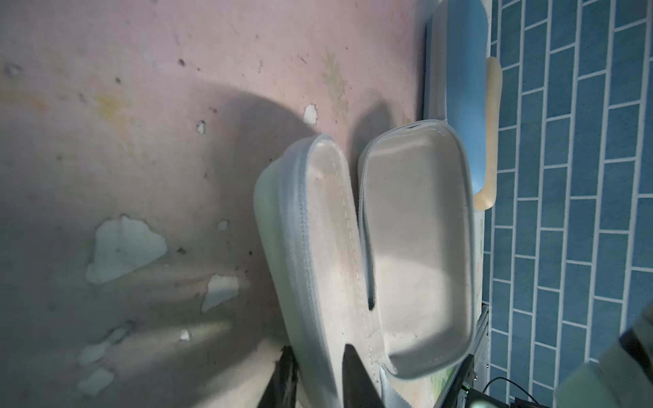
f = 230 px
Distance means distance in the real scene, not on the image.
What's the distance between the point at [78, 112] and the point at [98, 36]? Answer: about 2.1 cm
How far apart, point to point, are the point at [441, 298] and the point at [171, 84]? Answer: about 18.0 cm
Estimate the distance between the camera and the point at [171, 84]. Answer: about 7.8 cm
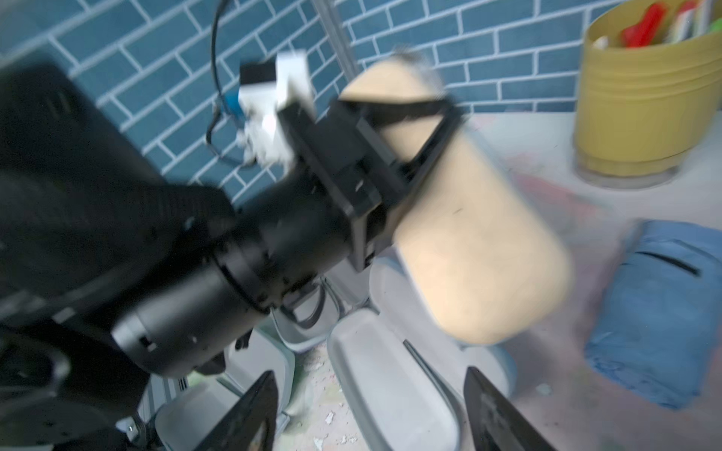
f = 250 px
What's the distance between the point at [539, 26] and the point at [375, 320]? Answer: about 49.0 cm
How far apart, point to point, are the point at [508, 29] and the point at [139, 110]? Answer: about 65.4 cm
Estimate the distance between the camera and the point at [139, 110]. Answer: about 45.2 cm
